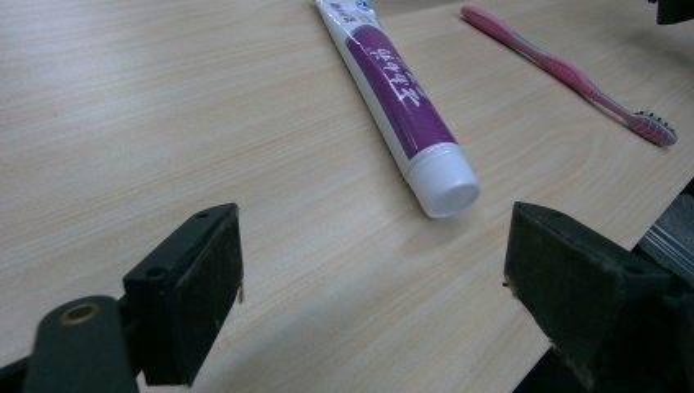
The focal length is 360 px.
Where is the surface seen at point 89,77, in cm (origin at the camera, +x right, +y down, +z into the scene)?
(-13.2, -6.1, 18.1)

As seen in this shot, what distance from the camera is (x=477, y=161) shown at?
0.20 m

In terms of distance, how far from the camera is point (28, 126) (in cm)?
15.7

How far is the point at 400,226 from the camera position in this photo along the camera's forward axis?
0.17 metres

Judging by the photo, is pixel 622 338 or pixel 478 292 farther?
pixel 478 292

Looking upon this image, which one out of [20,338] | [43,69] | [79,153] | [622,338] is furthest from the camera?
[43,69]

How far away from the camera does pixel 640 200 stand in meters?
0.21

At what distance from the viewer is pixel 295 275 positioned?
0.472 ft

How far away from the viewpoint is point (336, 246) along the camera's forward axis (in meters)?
0.15

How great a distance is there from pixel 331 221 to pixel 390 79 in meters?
0.08

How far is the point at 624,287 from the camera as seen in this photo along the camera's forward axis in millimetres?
61

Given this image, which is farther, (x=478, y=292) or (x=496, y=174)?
(x=496, y=174)

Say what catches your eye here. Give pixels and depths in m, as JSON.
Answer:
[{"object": "tube", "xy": [390, 90], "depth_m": 0.185}]

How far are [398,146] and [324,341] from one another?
0.09m

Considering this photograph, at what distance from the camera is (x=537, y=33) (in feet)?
1.05

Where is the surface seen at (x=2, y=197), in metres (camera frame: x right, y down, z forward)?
(-0.134, 0.000, 0.137)

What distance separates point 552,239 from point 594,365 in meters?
0.03

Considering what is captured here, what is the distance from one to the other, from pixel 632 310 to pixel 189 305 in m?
0.08
